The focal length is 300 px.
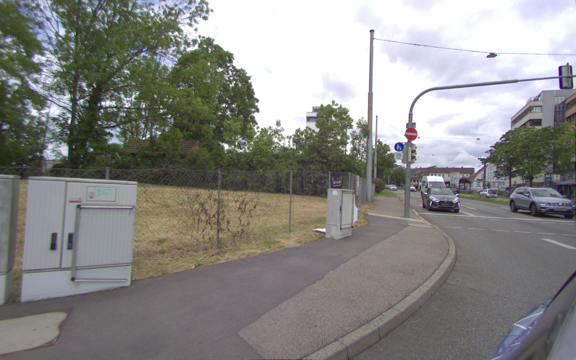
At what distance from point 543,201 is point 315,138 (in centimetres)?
1348

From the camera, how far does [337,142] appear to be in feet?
66.4

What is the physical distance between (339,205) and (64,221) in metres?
5.22

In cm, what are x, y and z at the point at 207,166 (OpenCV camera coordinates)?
(-555, -68, 2157)

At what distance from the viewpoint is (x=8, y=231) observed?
3327 millimetres

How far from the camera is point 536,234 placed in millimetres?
9499

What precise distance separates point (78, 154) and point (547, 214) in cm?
2743

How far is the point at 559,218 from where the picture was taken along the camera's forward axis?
577 inches

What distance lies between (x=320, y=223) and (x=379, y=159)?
142 feet

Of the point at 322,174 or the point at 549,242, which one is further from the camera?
the point at 322,174

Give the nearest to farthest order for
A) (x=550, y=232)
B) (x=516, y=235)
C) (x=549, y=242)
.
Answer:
1. (x=549, y=242)
2. (x=516, y=235)
3. (x=550, y=232)

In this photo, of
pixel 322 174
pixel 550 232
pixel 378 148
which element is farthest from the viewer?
pixel 378 148

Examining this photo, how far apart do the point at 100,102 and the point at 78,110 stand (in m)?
2.61

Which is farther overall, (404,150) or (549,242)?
(404,150)

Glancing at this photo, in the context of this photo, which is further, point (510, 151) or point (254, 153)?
point (510, 151)

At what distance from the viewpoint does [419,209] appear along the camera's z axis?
59.1ft

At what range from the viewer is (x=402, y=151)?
1346cm

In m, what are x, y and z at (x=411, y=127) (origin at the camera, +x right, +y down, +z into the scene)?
(5.63, -2.07, 13.19)

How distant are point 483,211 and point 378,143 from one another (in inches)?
1296

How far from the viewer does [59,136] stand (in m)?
15.8

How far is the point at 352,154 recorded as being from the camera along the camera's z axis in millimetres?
19305

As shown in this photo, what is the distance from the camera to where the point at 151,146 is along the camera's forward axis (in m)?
24.6

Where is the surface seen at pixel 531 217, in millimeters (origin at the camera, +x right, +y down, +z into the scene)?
(12383, 1987, 14907)
